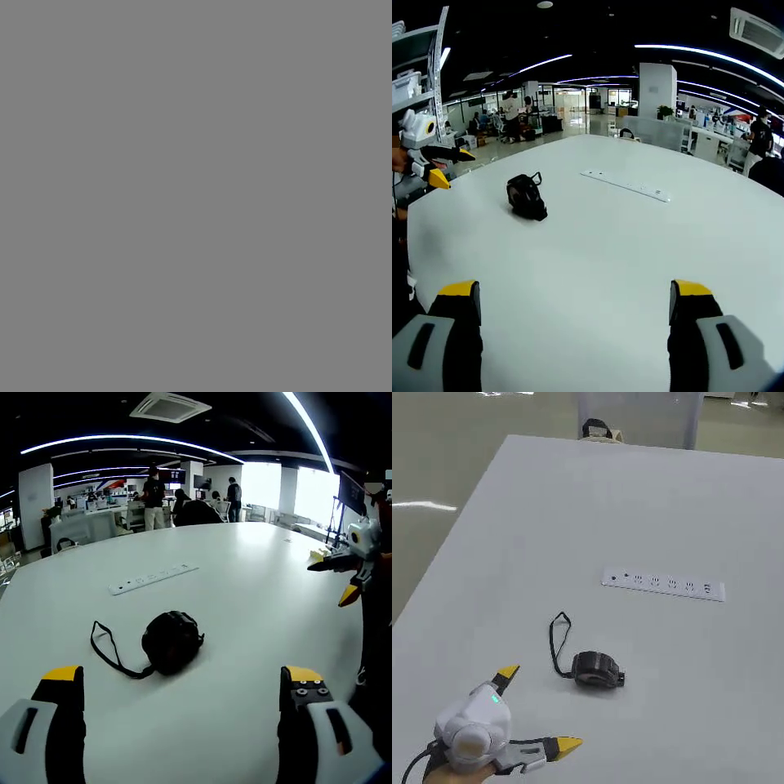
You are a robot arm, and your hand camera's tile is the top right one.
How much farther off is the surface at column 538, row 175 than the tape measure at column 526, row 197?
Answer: 175 mm
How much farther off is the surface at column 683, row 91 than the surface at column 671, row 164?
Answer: 4057 mm
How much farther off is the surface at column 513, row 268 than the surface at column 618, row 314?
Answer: 60 mm
